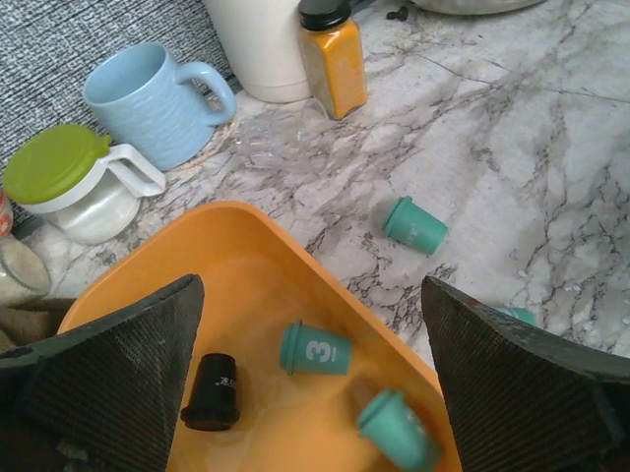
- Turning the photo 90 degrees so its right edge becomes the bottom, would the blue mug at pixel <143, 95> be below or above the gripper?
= above
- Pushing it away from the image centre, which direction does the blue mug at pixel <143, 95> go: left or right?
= left
